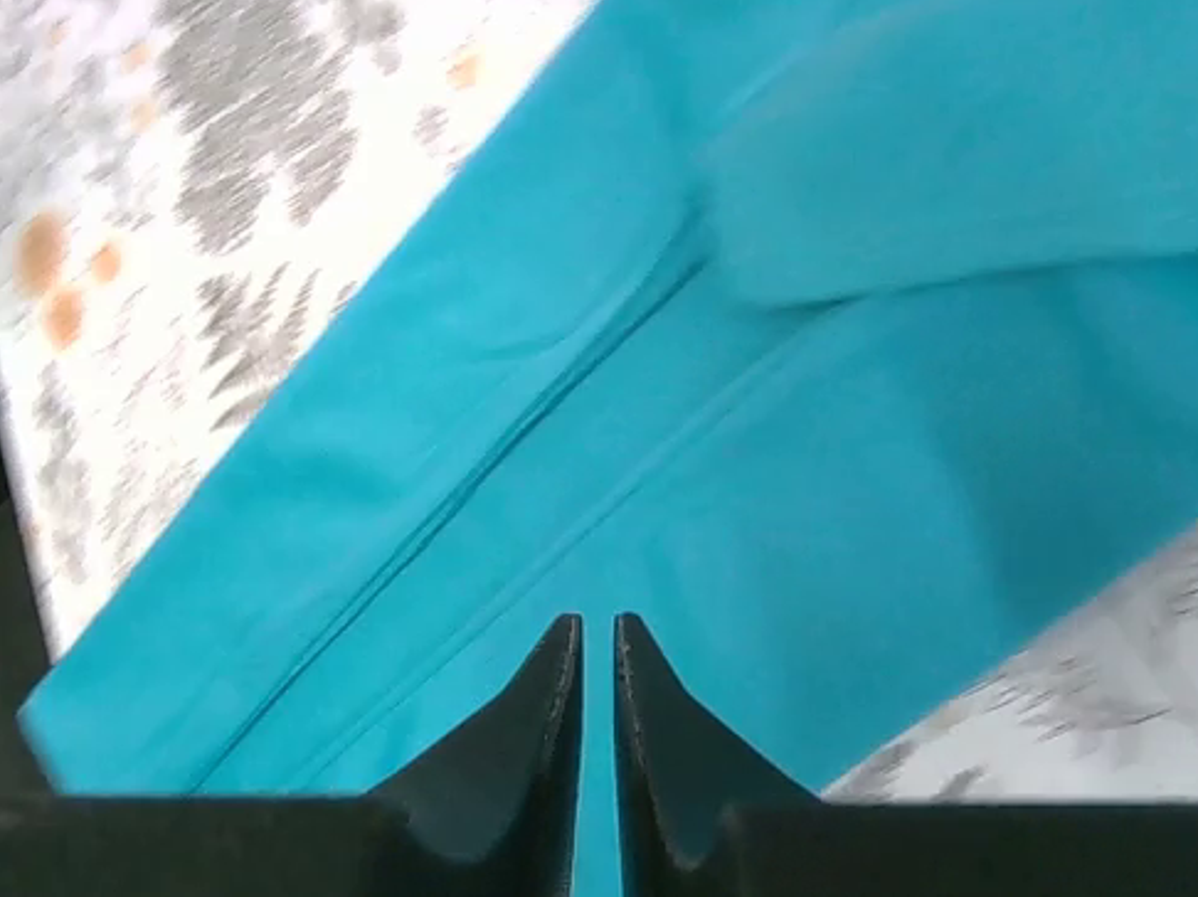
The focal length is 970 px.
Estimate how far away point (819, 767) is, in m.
0.261
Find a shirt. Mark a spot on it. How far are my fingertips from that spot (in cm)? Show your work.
Where the fingertips would meet: at (595, 633), depth ≈ 14.9 cm
Shirt: at (851, 400), depth ≈ 25.9 cm
Ahead = object depth − fingertip depth = 25.9 − 14.9 = 11.0 cm
Right of the fingertips ≈ 6.7 cm
Down from the fingertips ≈ -4.8 cm
Straight-line distance = √(ahead² + right² + down²) = √(11.0² + 6.7² + (-4.8)²) = 13.7 cm
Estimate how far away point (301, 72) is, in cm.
37.6
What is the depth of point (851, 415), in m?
0.259
